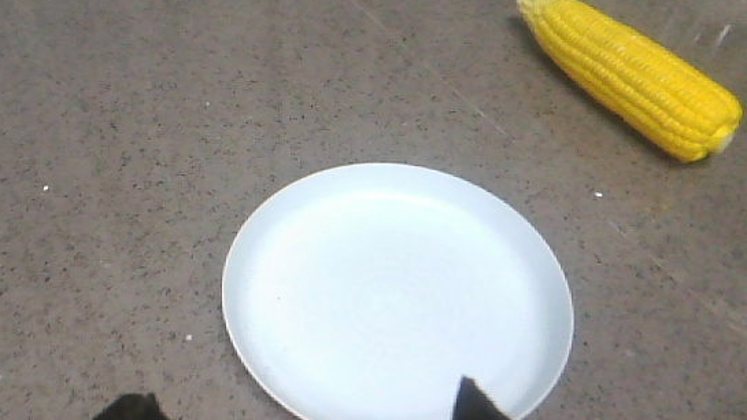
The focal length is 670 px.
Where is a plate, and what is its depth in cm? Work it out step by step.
Pixel: (383, 283)
Opposite edges: (222, 307), (572, 307)
Size in the image = 572 - 222 = 350 px
True size ~ 18.1 cm
Distance from the camera = focal length * true size / size in the image = 670 * 18.1 / 350 = 34.6 cm
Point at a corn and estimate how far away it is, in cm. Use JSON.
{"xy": [681, 109], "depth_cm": 41.6}
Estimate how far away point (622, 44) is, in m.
0.44
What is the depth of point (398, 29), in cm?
51.1
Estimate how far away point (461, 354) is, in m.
0.35
